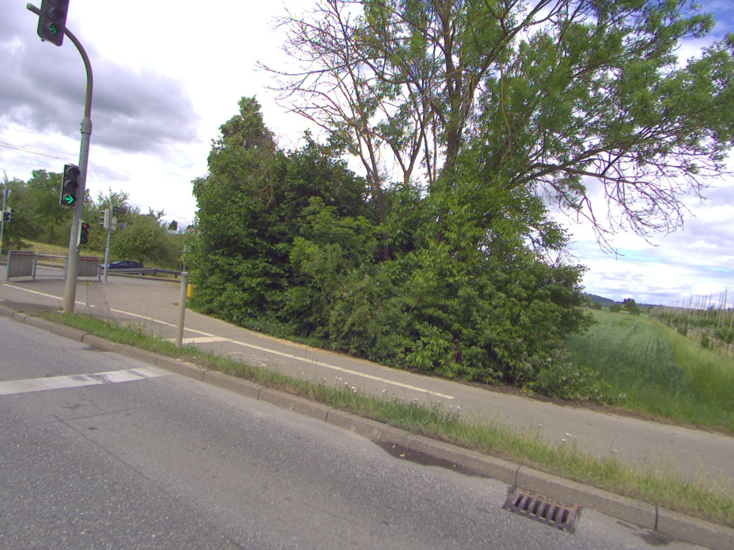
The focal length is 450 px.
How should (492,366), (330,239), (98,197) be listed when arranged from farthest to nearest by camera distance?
(98,197) > (330,239) > (492,366)

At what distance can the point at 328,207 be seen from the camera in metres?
12.4

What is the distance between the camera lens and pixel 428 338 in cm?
1011

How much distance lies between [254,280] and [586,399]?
855 cm

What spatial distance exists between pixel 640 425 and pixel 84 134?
12338 millimetres

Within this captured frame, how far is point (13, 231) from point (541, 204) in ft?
163

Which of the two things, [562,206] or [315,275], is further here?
[562,206]

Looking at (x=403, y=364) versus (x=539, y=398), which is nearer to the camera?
(x=539, y=398)

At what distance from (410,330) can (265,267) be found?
4.64 metres

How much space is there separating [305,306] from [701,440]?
882cm

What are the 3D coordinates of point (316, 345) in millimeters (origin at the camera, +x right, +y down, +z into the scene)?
(-1285, 1723, 11395)

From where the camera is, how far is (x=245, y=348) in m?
9.53

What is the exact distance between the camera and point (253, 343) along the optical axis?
1028 centimetres

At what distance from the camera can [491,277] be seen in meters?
10.8

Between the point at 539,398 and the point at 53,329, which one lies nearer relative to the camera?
the point at 53,329

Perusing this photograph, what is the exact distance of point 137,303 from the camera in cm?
1467

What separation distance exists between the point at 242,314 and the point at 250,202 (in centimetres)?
320

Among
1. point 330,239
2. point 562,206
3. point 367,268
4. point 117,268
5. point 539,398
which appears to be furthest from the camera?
point 117,268

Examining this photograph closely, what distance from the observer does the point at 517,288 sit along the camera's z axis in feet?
33.6

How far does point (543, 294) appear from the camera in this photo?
10152mm

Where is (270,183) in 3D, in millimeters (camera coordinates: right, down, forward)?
(-2883, -2622, 13504)

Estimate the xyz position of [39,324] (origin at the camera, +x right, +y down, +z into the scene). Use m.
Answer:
(-6.00, 0.87, 8.07)

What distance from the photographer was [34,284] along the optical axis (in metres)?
15.9
